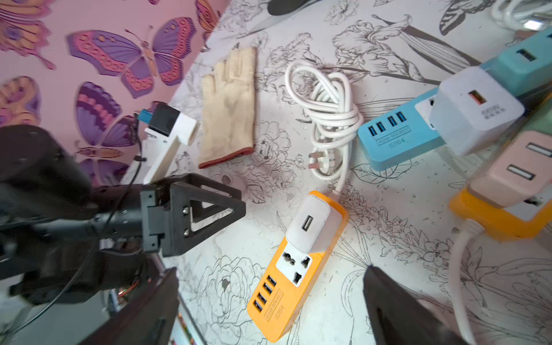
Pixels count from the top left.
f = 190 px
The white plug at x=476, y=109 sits 18.7 centimeters from the gripper's fingertips.
